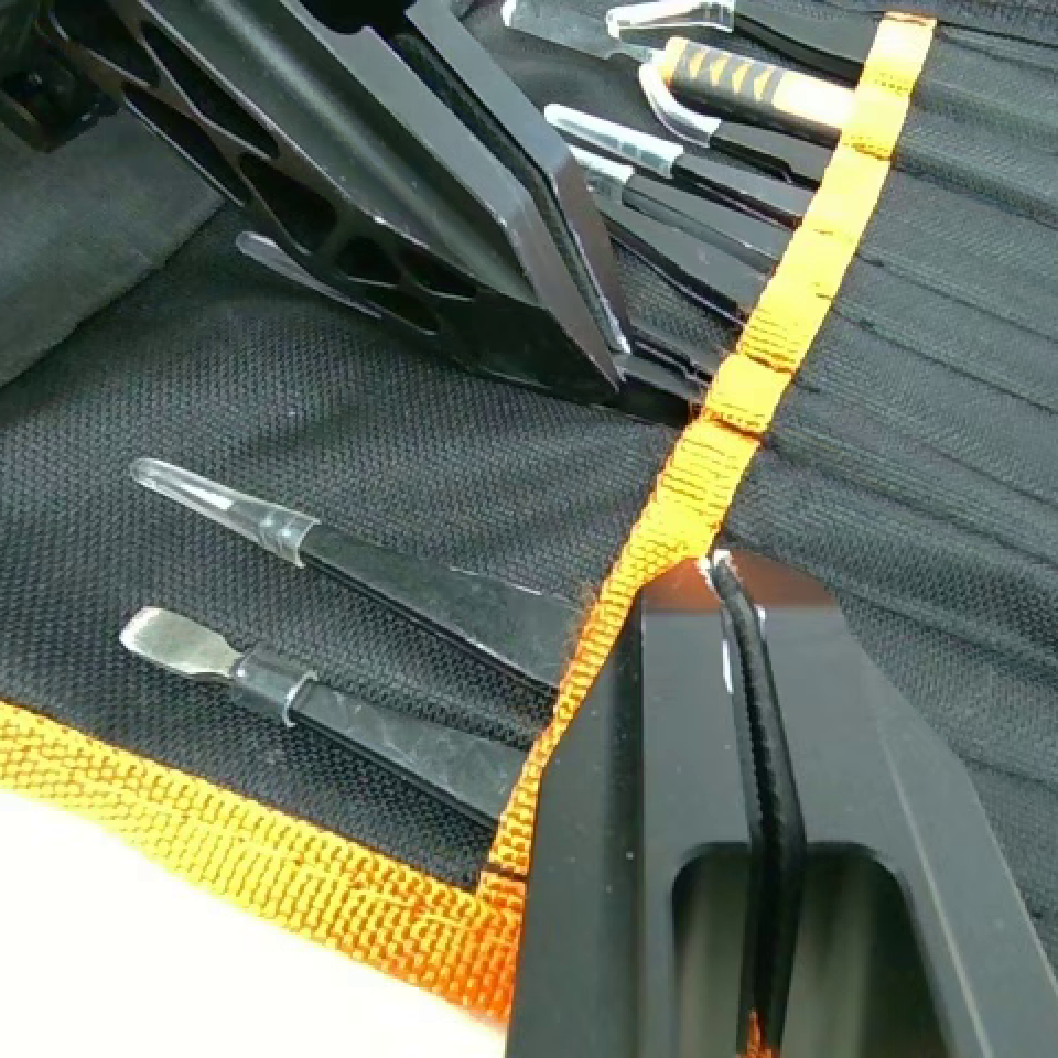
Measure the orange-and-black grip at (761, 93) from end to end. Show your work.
Real span ~ 3.5 cm
Opposite edges: (658, 63), (847, 118)
Span in the image = sqrt((847 - 658)**2 + (118 - 63)**2) = 197 px
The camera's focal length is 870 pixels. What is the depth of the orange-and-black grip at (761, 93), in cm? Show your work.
Depth = focal length * real span / span in the image = 870 * 3.5 / 197 = 15.5 cm
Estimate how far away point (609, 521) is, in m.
0.11
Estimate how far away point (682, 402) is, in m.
0.11
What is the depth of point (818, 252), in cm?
13.5
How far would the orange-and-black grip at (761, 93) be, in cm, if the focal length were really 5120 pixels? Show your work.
Depth = focal length * real span / span in the image = 5120 * 3.5 / 197 = 91.0 cm
